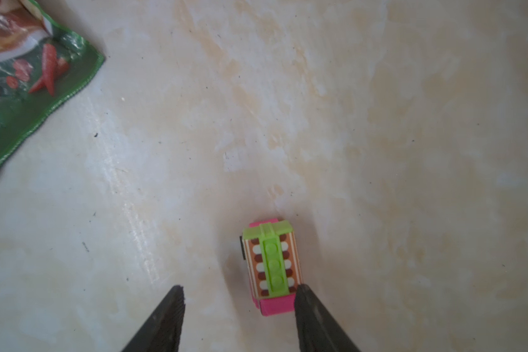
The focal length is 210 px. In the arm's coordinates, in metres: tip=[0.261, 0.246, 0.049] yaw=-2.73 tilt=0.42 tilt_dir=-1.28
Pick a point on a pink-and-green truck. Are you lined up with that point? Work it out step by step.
Pink-and-green truck: at (272, 267)
Where the gripper would land: (233, 258)
Gap right in the picture ~ 0.016 m
Gap up in the picture ~ 0.010 m (measured in the arm's xy plane; from this camera angle, the point appears below the landing spot)
Picture right, in the arm's axes = (cos(yaw), sin(yaw)) = (cos(-2.73), sin(-2.73)) = (-0.916, -0.400)
Picture up, in the arm's axes = (-sin(yaw), cos(yaw)) = (0.400, -0.916)
Move = gap right * picture right + gap up * picture up = 0.016 * (-0.916, -0.400) + 0.010 * (0.400, -0.916) = (-0.011, -0.016) m
Goal = tip + move = (0.261, 0.246) + (-0.011, -0.016) = (0.250, 0.230) m
Length of the move = sqrt((-0.011)**2 + (-0.016)**2) = 0.019 m
Lined up (within 0.02 m)? 0.019 < 0.02, so yes
